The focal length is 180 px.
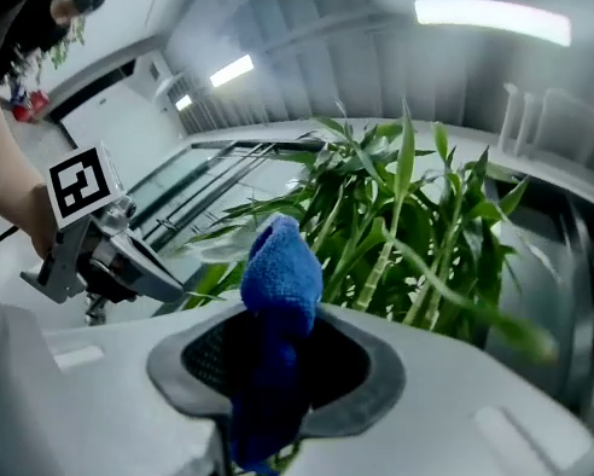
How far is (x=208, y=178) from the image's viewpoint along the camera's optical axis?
2088mm

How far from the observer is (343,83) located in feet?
5.442

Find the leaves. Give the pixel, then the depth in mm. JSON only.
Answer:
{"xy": [413, 219], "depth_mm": 284}

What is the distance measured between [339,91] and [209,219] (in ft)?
6.807

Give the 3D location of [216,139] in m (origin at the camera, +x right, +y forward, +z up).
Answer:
(-1.621, 3.131, 1.976)

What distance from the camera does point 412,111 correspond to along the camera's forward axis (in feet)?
4.870

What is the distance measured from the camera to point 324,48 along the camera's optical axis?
1.401 m

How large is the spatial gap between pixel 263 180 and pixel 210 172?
1128 mm

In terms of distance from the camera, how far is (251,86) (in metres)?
2.342

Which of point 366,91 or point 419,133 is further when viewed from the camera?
point 366,91

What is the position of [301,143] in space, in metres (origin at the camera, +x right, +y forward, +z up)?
(0.056, 1.724, 0.976)

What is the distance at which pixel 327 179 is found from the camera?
278 mm

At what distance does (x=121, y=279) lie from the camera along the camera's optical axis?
0.434ft

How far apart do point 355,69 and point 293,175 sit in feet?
4.738

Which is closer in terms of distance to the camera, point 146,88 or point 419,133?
point 419,133

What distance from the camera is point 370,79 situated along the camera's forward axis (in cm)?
145.7

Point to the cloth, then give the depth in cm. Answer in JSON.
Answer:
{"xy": [278, 303], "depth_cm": 7.8}

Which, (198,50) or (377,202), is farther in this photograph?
(198,50)

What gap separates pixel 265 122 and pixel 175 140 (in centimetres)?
336.7
